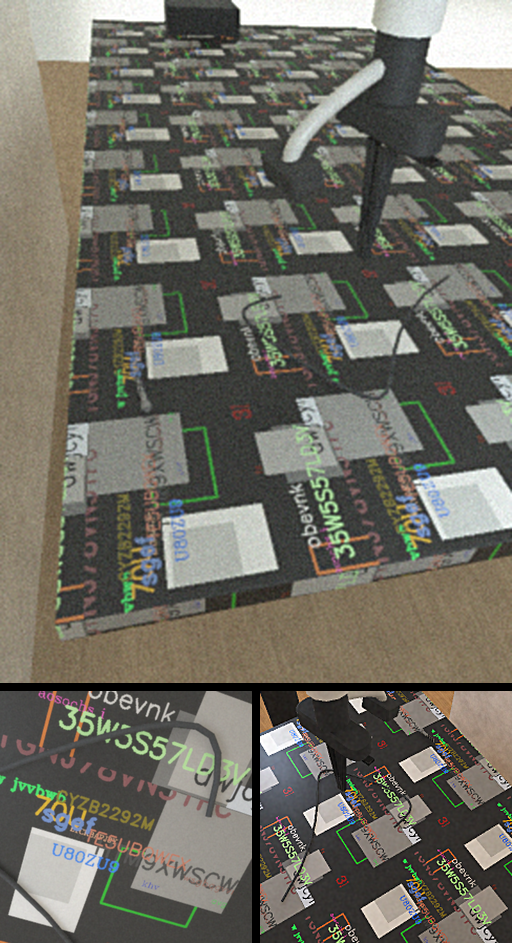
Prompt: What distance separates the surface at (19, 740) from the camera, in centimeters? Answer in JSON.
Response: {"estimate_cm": 17.7}

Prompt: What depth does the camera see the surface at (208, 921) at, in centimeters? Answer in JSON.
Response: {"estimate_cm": 23.7}

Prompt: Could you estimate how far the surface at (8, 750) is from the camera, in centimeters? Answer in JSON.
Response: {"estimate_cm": 17.8}

